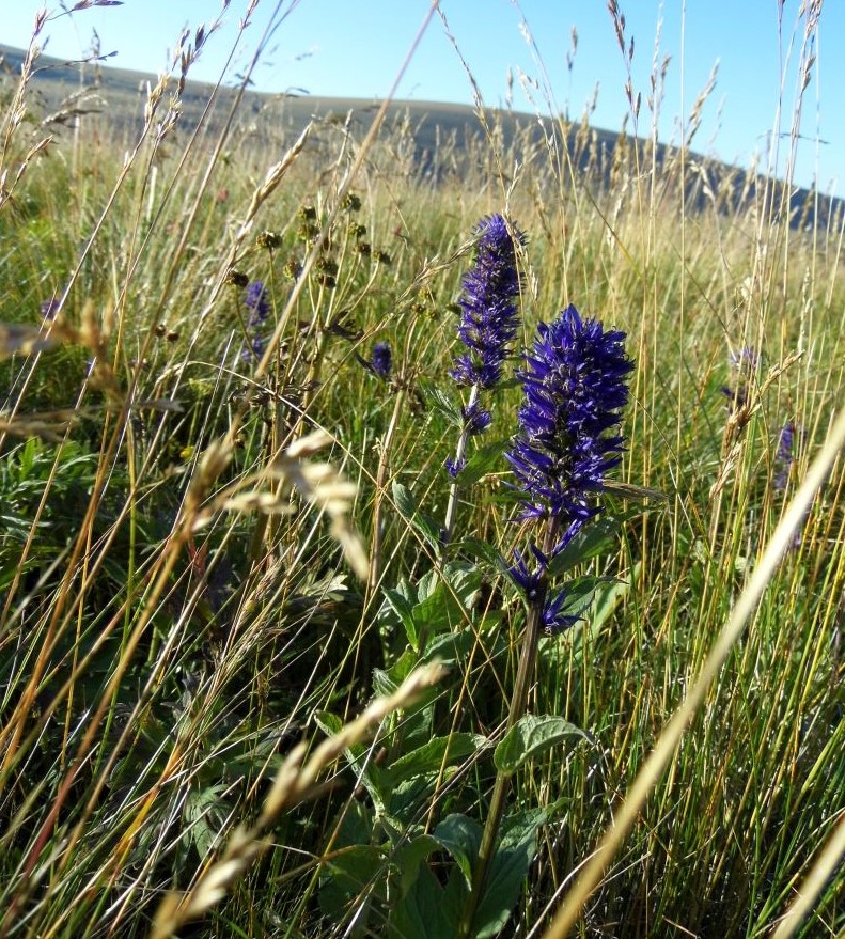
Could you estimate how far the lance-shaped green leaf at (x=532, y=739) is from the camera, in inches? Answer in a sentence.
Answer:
I'd estimate 14.9 inches.
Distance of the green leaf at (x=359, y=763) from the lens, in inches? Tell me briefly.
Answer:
Depth: 17.4 inches.
